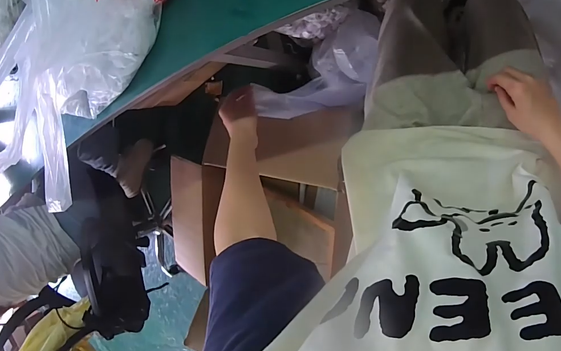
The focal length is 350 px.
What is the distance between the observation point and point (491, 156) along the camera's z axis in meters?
0.410

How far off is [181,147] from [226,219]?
119.0 centimetres

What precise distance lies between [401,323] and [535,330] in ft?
0.253

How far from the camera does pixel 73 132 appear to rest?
45.5 centimetres

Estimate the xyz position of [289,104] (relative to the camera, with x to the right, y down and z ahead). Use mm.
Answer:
(18, -156, 763)

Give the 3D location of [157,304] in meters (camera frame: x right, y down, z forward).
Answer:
(-0.683, 0.673, 1.715)

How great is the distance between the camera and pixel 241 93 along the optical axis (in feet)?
2.048

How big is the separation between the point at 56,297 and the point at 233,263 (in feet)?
3.353

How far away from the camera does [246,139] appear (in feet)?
1.767

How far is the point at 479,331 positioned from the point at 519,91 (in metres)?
0.322

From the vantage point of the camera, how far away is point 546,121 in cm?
31.9

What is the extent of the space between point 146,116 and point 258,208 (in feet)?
3.892

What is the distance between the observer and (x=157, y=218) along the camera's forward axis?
131.9 cm

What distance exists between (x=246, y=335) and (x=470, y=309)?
0.510 ft

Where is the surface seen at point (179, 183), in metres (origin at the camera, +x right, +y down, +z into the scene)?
(-0.319, 0.022, 1.072)

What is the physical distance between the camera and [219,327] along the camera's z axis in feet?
0.858

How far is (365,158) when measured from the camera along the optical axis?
19.17 inches

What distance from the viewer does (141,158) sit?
136.5 centimetres
